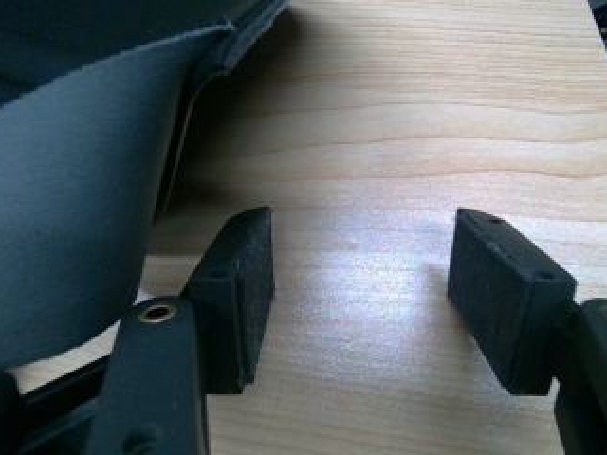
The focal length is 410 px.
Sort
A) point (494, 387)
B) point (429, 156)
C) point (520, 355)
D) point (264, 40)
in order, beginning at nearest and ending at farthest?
point (520, 355)
point (494, 387)
point (429, 156)
point (264, 40)

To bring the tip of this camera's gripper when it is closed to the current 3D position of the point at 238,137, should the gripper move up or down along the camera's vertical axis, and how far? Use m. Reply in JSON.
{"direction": "up", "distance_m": 0.037}

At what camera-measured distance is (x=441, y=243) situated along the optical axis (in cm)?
11.7

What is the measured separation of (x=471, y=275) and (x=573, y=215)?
0.059 metres

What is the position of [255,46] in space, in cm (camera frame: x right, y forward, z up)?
(-1.8, 16.1, 7.1)

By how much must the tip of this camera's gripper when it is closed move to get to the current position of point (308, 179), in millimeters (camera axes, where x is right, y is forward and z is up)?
(-14, 18, 22)

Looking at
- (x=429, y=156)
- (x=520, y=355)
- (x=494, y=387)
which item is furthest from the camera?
(x=429, y=156)

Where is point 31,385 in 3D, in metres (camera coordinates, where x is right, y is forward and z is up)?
(-0.057, 0.090, -0.033)

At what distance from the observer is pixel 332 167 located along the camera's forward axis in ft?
0.431

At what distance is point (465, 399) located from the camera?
3.78 inches

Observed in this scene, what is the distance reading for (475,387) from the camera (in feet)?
0.319

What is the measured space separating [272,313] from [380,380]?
0.032 m

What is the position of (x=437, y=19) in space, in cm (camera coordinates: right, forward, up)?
(5.5, 16.6, 8.6)

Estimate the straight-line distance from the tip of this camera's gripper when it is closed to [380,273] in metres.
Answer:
0.008

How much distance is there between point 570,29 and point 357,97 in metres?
0.097

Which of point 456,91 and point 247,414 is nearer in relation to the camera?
point 247,414

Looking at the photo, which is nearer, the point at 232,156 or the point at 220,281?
the point at 220,281

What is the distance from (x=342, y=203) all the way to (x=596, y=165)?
8.4 centimetres

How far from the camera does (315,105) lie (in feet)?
0.476

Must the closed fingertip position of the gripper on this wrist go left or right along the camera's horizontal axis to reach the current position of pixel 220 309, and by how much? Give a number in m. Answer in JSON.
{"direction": "left", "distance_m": 0.030}

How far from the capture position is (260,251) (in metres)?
0.088

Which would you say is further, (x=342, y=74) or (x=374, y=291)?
(x=342, y=74)

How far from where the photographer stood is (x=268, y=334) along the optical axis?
4.20 inches

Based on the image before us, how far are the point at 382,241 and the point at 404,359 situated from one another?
0.109 feet

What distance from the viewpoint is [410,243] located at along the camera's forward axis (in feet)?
0.384

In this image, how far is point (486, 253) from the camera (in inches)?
3.04
